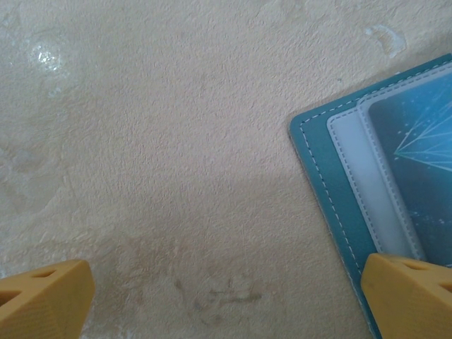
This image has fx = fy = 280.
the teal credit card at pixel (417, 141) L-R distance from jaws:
63 mm to the right
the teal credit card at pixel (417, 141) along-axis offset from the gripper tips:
16 mm
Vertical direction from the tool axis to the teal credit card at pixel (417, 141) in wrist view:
Up
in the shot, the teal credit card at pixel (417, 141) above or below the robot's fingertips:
Above
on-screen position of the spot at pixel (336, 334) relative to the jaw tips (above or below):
Below
